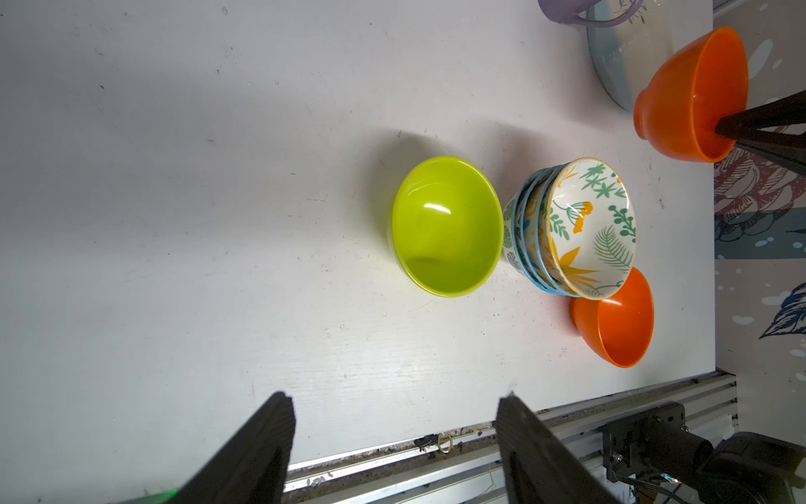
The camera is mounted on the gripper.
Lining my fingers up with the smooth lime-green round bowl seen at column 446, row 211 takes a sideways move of 0.047 meters right.
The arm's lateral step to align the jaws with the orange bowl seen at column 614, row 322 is 0.281 meters right.
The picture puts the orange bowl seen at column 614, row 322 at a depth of 0.368 meters.
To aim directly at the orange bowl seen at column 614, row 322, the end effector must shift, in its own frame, down.
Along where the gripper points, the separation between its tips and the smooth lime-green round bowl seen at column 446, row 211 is 0.202 meters.
